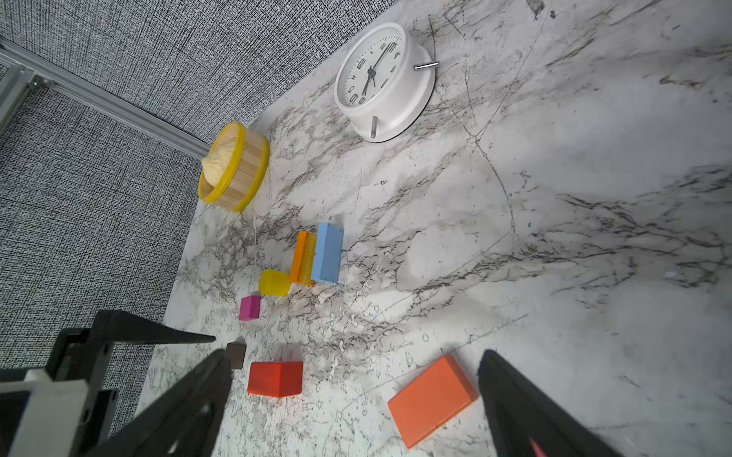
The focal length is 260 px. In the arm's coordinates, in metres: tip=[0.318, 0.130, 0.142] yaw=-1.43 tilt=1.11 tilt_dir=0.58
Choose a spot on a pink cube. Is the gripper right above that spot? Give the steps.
Pink cube: at (250, 303)
Where the gripper would land: (470, 363)
Offset right in the image ~ -0.289 m
Offset up in the image ~ 0.072 m
Image right, in the arm's axes = (cos(yaw), sin(yaw)) = (cos(-1.43), sin(-1.43)) = (0.140, -0.990)
Image up, in the arm's axes = (-sin(yaw), cos(yaw)) = (0.990, 0.140)
Move = offset right * image right + offset up * image up = -0.289 * (0.140, -0.990) + 0.072 * (0.990, 0.140) = (0.031, 0.296) m
Target = tip + move = (0.318, 0.130) + (0.031, 0.296) = (0.349, 0.426) m
Distance to move = sqrt(0.031**2 + 0.296**2) = 0.298 m
Lined up (within 0.02 m)? 0.298 >= 0.02, so no
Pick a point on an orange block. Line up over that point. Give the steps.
Orange block: at (440, 392)
Where the gripper would land: (470, 363)
Offset right in the image ~ -0.019 m
Offset up in the image ~ -0.018 m
Image right, in the arm's axes = (cos(yaw), sin(yaw)) = (cos(-1.43), sin(-1.43)) = (0.140, -0.990)
Image up, in the arm's axes = (-sin(yaw), cos(yaw)) = (0.990, 0.140)
Move = offset right * image right + offset up * image up = -0.019 * (0.140, -0.990) + (-0.018) * (0.990, 0.140) = (-0.020, 0.016) m
Target = tip + move = (0.318, 0.130) + (-0.020, 0.016) = (0.298, 0.146) m
Distance to move = sqrt((-0.020)**2 + 0.016**2) = 0.026 m
Lined up already (within 0.02 m)? 0.026 >= 0.02, so no
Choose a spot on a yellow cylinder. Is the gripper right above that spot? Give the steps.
Yellow cylinder: at (275, 280)
Where the gripper would land: (470, 363)
Offset right in the image ~ -0.216 m
Offset up in the image ~ 0.089 m
Image right, in the arm's axes = (cos(yaw), sin(yaw)) = (cos(-1.43), sin(-1.43)) = (0.140, -0.990)
Image up, in the arm's axes = (-sin(yaw), cos(yaw)) = (0.990, 0.140)
Move = offset right * image right + offset up * image up = -0.216 * (0.140, -0.990) + 0.089 * (0.990, 0.140) = (0.058, 0.226) m
Target = tip + move = (0.318, 0.130) + (0.058, 0.226) = (0.376, 0.356) m
Distance to move = sqrt(0.058**2 + 0.226**2) = 0.233 m
Lined up (within 0.02 m)? 0.233 >= 0.02, so no
